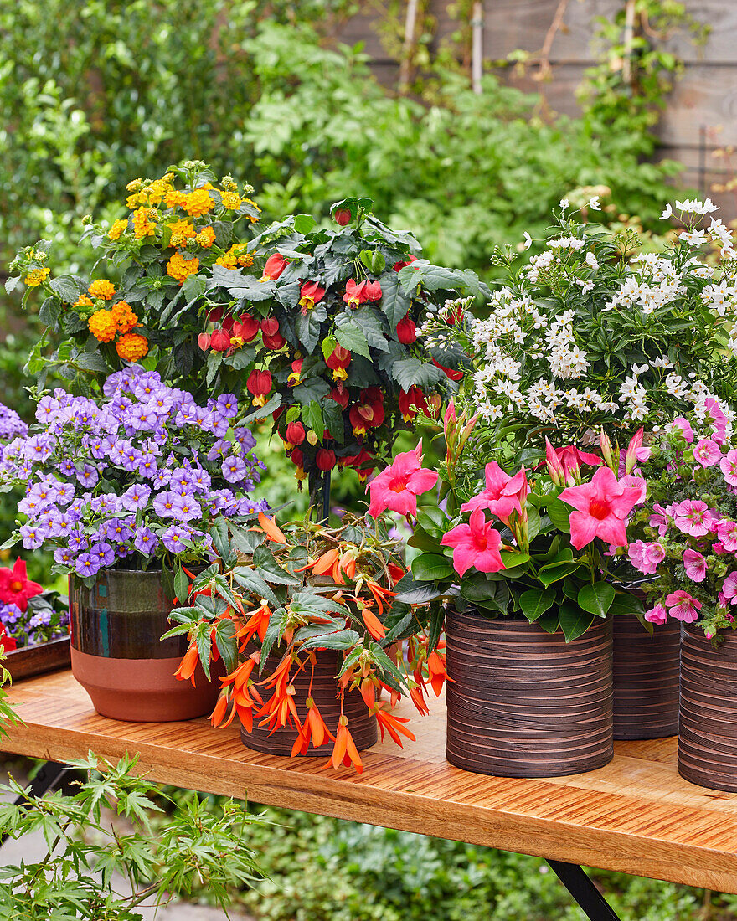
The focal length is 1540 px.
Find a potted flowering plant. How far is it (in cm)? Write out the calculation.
Position in the image: (517, 598)
Opposite edges: (473, 418), (545, 774)
Apparent size = √((545 - 473)² + (774 - 418)²) = 363 px
True size ≈ 31.3 cm
Distance = focal length · true size / apparent size = 1540 · 31.3 / 363 = 132.8 cm
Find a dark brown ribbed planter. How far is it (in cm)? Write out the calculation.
Position in the image: (527, 697)
Opposite edges: (448, 662), (611, 738)
Apparent size = √((611 - 448)² + (738 - 662)²) = 180 px
True size ≈ 15.6 cm
Distance = focal length · true size / apparent size = 1540 · 15.6 / 180 = 133.5 cm
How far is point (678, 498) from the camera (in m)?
1.292
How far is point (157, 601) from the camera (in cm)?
147.5
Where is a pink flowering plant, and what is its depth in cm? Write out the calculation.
Position in the image: (515, 531)
Opposite edges: (371, 514), (626, 542)
Apparent size = √((626 - 371)² + (542 - 514)²) = 257 px
True size ≈ 21.9 cm
Distance = focal length · true size / apparent size = 1540 · 21.9 / 257 = 131.2 cm
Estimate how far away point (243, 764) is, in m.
1.398
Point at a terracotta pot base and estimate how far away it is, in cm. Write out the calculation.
Position in the image: (141, 688)
Opposite edges: (74, 675), (213, 702)
Apparent size = √((213 - 74)² + (702 - 675)²) = 142 px
True size ≈ 13.9 cm
Distance = focal length · true size / apparent size = 1540 · 13.9 / 142 = 150.7 cm
